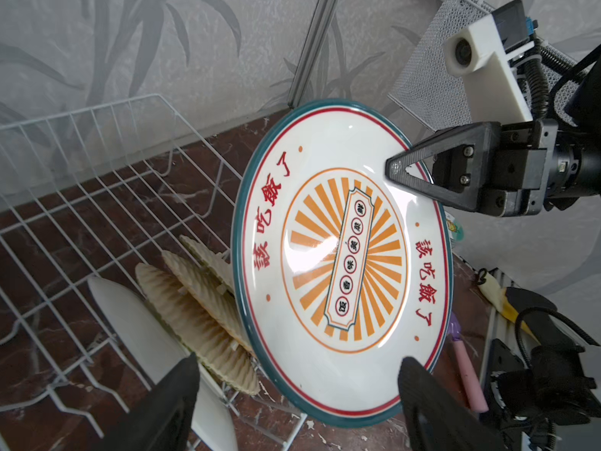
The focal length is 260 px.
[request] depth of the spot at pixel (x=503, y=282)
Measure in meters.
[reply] Somewhere near 0.67 meters.
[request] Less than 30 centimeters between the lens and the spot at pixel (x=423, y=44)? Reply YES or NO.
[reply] NO
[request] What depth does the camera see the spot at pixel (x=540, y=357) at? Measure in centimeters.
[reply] The camera is 40 centimeters from the spot at pixel (x=540, y=357).
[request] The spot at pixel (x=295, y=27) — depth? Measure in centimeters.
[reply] The depth is 64 centimeters.
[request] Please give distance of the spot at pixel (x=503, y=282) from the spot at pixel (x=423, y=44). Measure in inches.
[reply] It comes to 22 inches.
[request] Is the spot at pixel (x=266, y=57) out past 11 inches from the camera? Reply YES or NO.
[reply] YES
